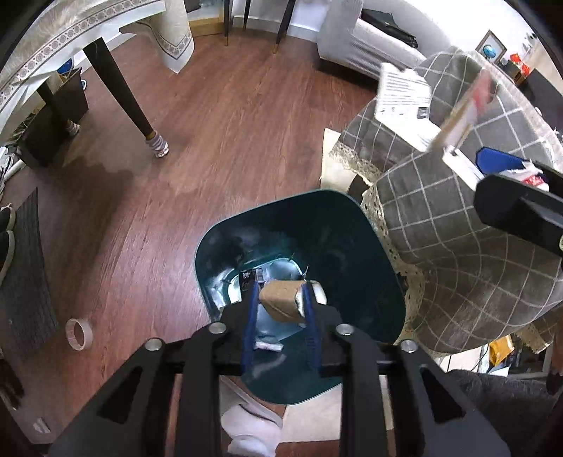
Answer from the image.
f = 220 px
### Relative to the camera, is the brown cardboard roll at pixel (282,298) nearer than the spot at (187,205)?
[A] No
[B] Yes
B

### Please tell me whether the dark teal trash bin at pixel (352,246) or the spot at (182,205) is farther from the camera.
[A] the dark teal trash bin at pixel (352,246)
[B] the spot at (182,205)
B

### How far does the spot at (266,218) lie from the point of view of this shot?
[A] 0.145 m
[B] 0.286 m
B

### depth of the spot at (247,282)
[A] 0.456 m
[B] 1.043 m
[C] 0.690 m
A

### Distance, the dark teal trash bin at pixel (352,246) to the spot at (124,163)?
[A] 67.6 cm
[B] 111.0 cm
A

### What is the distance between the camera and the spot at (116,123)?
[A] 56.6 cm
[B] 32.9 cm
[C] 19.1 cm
A

